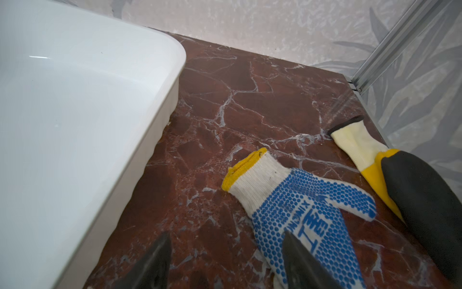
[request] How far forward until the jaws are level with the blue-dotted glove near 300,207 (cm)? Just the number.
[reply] 6.2
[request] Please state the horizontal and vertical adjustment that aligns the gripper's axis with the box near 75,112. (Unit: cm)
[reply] 17.9 left; 3.5 up
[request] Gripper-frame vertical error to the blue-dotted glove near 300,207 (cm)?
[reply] 4.1 down
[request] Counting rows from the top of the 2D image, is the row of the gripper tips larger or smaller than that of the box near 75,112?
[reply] larger
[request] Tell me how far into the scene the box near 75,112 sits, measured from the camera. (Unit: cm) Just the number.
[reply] 19.1
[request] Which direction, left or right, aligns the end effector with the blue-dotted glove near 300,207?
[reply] right
